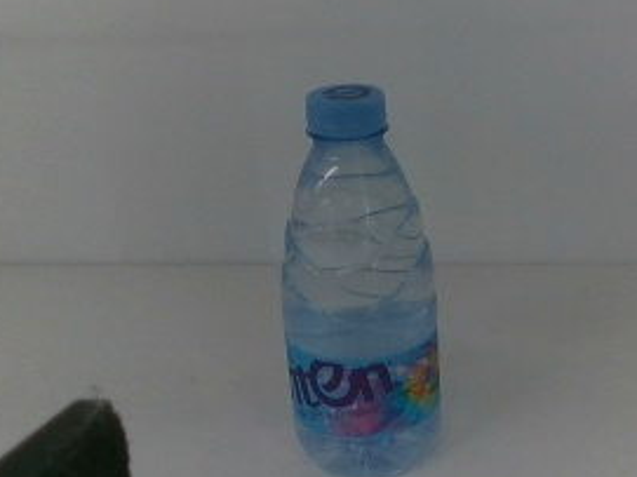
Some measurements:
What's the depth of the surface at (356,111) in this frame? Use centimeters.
about 40.9 centimeters
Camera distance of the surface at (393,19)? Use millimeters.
about 597 millimeters
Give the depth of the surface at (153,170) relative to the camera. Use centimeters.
about 66.3 centimeters
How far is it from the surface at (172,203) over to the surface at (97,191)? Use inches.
about 1.9 inches
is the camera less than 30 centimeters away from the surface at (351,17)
nope
